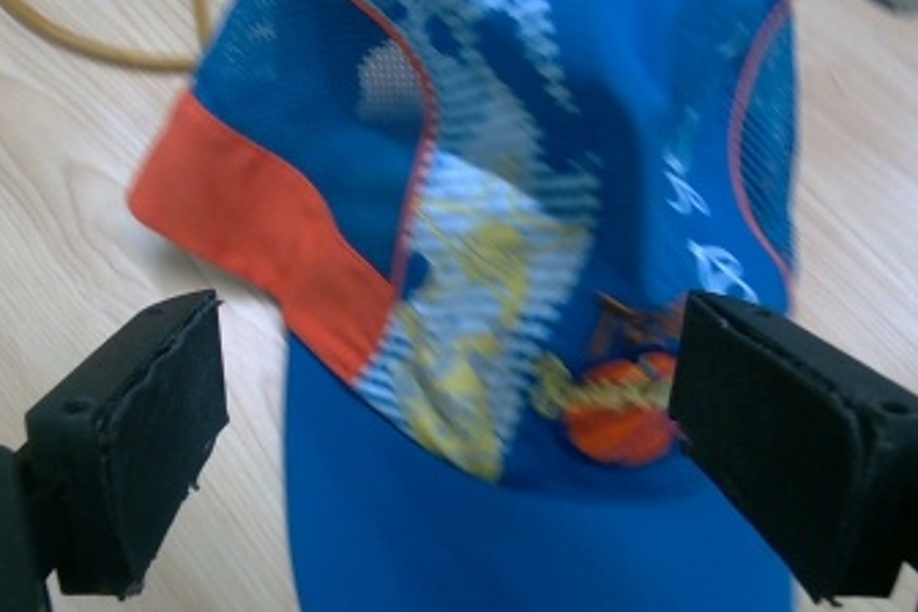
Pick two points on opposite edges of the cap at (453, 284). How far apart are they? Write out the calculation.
True span: about 14.6 cm
Edges: (258, 284), (788, 284)
Apparent span = 788 - 258 = 530 px
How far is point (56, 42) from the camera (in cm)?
21.3
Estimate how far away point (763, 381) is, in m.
0.073
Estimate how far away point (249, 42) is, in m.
0.147
